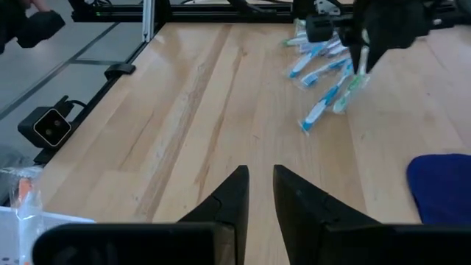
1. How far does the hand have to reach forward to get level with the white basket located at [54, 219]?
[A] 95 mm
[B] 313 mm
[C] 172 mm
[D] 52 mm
D
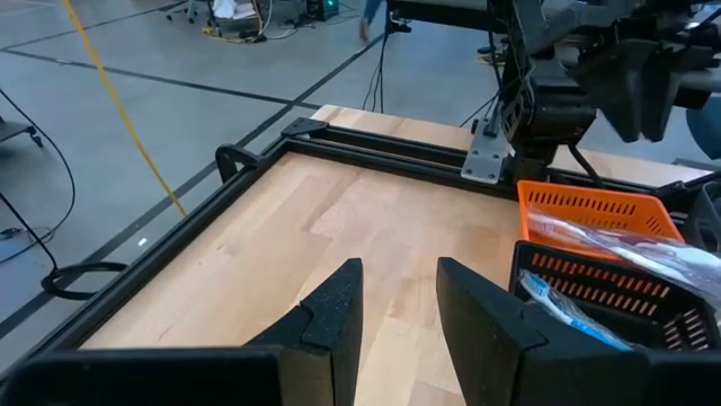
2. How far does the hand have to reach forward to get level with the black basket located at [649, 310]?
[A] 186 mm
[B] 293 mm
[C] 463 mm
A
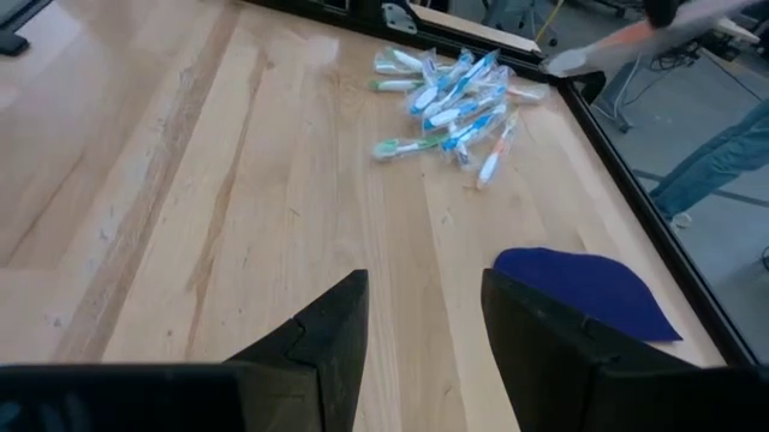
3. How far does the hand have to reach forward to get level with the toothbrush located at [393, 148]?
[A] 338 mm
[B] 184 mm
A
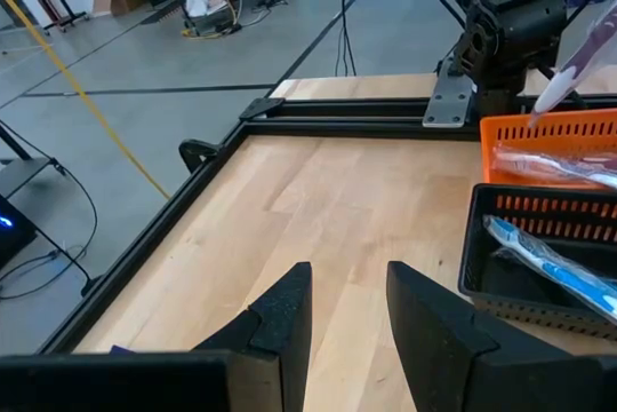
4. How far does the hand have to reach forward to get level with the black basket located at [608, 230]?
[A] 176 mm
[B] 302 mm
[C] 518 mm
A
